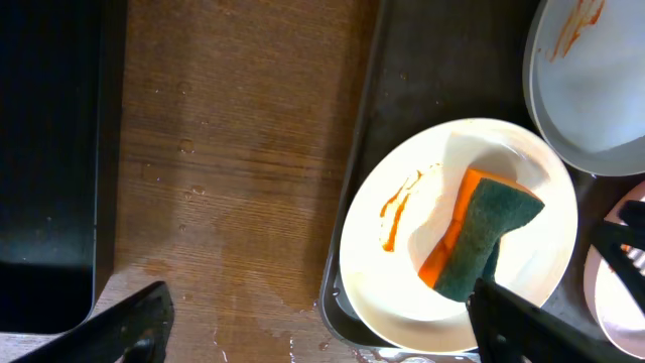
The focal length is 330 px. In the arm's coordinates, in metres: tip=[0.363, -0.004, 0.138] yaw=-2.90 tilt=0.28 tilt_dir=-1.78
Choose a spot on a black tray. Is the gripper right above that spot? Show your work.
Black tray: at (444, 76)
Spot straight below the gripper: (296, 188)
Gap right in the image ~ 0.106 m
Gap up in the image ~ 0.081 m
Image right, in the arm's axes = (cos(yaw), sin(yaw)) = (cos(-2.90), sin(-2.90)) = (-0.971, -0.239)
Image up, in the arm's axes = (-sin(yaw), cos(yaw)) = (0.239, -0.971)
Move = gap right * image right + gap up * image up = 0.106 * (-0.971, -0.239) + 0.081 * (0.239, -0.971) = (-0.084, -0.104) m
New position = tip + move = (0.363, -0.004) + (-0.084, -0.104) = (0.279, -0.108) m
Length of the move = sqrt((-0.084)**2 + (-0.104)**2) = 0.134 m
Lined up (within 0.02 m)? 0.134 >= 0.02, so no
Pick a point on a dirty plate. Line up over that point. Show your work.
Dirty plate: at (419, 321)
Spot straight below the gripper: (296, 188)
Gap right in the image ~ 0.104 m
Gap up in the image ~ -0.117 m
Image right, in the arm's axes = (cos(yaw), sin(yaw)) = (cos(-2.90), sin(-2.90)) = (-0.971, -0.239)
Image up, in the arm's axes = (-sin(yaw), cos(yaw)) = (0.239, -0.971)
Move = gap right * image right + gap up * image up = 0.104 * (-0.971, -0.239) + (-0.117) * (0.239, -0.971) = (-0.129, 0.089) m
New position = tip + move = (0.363, -0.004) + (-0.129, 0.089) = (0.234, 0.085) m
Length of the move = sqrt((-0.129)**2 + 0.089**2) = 0.157 m
Lined up before the move (within 0.02 m)? 0.157 >= 0.02, so no
